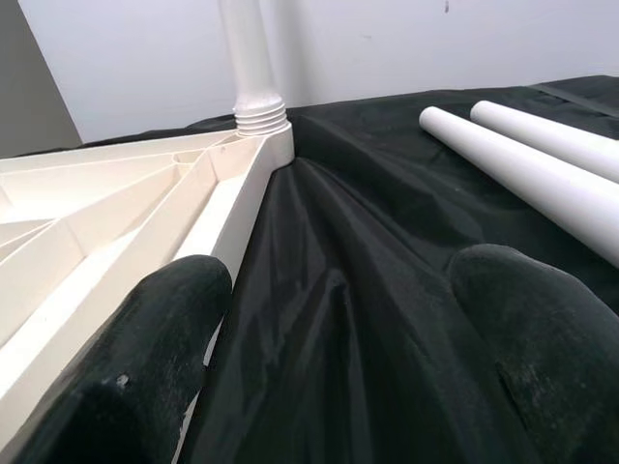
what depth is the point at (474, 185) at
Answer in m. 0.284 m
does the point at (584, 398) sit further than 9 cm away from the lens No
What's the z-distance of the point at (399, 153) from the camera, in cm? 35.4 cm
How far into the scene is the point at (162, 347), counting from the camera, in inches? 2.6 in
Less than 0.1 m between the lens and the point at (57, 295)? No
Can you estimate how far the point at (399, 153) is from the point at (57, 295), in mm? 285 mm
